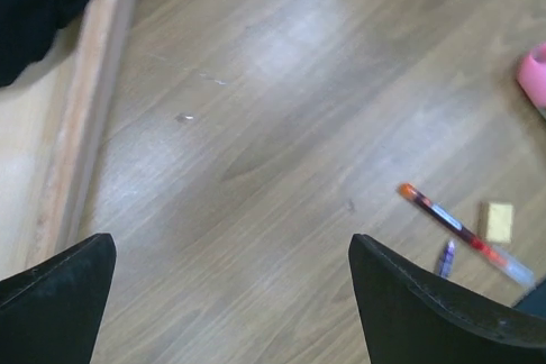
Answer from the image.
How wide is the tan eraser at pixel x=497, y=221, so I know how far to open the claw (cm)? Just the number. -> 2.5
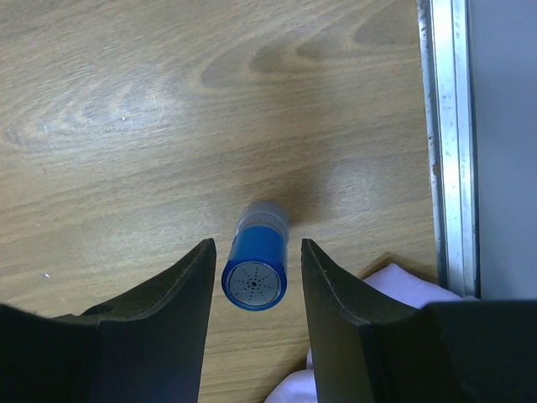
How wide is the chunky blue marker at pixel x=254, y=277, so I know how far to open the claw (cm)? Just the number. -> 2.4
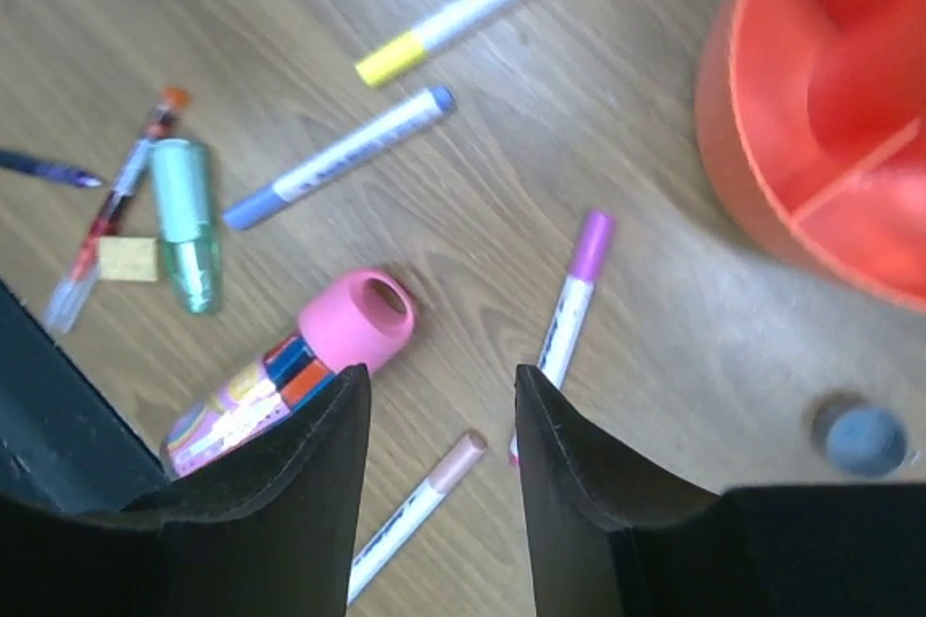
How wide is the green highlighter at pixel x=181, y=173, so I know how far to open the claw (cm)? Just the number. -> 2.5
